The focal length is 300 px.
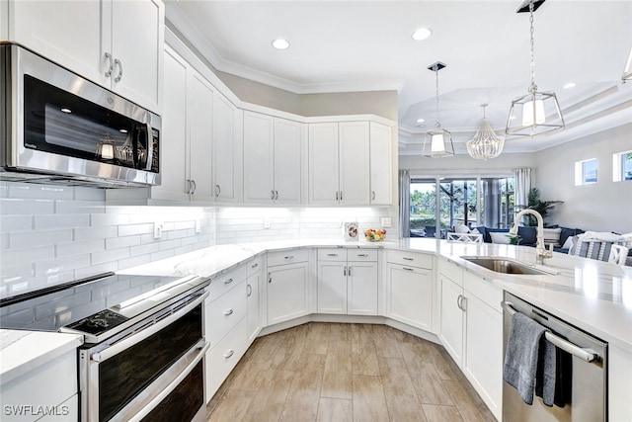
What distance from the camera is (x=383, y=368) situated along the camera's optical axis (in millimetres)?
2426

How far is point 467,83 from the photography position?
3785 mm

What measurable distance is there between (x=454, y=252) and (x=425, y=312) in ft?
2.27

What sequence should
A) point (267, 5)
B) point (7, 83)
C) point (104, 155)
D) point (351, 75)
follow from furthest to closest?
1. point (351, 75)
2. point (267, 5)
3. point (104, 155)
4. point (7, 83)

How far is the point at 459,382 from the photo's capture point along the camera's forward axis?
2215 millimetres

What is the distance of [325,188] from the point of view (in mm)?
3604

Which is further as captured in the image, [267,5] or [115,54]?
[267,5]

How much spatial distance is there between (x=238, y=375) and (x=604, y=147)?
7377 mm

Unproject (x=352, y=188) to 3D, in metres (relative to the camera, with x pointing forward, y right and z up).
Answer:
(3.61, 0.44, 0.28)

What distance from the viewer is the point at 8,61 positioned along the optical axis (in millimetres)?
922

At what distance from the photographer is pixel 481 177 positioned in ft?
26.0

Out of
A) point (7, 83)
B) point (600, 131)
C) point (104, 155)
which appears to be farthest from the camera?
point (600, 131)

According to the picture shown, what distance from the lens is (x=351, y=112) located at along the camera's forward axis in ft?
12.9

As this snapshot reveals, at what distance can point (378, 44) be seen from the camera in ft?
9.58

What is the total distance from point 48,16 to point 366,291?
10.3ft

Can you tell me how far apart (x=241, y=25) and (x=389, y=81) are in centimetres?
194

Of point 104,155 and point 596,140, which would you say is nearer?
point 104,155

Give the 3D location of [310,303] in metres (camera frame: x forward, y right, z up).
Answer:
(3.30, -0.06, -1.03)

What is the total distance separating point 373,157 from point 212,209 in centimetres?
196

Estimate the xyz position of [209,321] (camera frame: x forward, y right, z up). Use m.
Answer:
(1.87, -0.67, -0.70)

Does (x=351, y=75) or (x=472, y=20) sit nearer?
(x=472, y=20)

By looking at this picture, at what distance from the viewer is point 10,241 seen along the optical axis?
1.23 meters

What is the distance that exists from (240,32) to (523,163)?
791 cm
